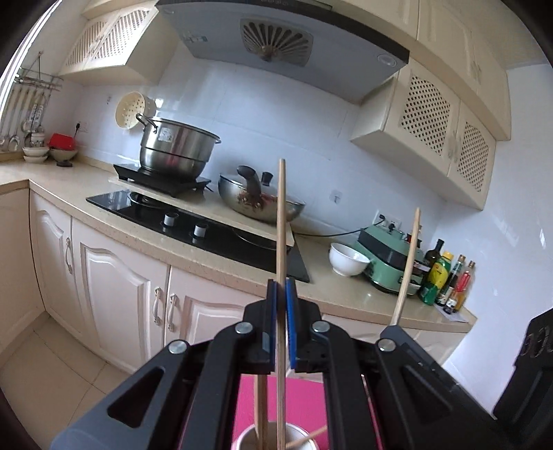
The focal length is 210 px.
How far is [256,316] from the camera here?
0.089 m

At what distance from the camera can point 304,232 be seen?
105.1 centimetres

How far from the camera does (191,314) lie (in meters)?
0.513

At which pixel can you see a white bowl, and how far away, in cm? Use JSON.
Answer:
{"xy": [347, 260], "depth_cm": 66.7}

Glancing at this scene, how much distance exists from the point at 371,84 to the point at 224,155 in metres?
0.733

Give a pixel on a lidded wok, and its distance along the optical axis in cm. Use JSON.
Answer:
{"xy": [259, 201], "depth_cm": 59.4}

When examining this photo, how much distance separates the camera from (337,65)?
0.611 metres

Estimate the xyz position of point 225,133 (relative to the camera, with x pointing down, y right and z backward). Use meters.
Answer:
(-0.467, -0.251, -0.918)

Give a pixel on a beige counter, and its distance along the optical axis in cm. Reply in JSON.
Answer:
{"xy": [214, 256], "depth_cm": 51.8}

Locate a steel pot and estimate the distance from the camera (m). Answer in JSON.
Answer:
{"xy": [176, 149], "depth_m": 0.593}

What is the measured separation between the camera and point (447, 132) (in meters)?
0.626

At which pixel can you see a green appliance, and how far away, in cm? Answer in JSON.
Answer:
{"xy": [391, 260], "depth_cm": 66.4}

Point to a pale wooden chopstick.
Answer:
(282,222)

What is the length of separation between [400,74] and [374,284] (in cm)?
83.9

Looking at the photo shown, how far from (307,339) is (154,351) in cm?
75.5

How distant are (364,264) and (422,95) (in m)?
0.741

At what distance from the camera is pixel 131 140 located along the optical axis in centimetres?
89.2

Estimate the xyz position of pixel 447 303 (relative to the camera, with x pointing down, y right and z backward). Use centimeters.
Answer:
(31.9, 75.3, -68.4)

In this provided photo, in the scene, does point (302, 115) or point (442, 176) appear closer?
point (442, 176)

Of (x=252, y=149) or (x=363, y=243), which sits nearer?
(x=363, y=243)

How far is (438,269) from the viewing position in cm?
69.8

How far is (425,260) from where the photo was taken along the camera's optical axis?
0.798m

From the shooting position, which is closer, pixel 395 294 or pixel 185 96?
pixel 395 294
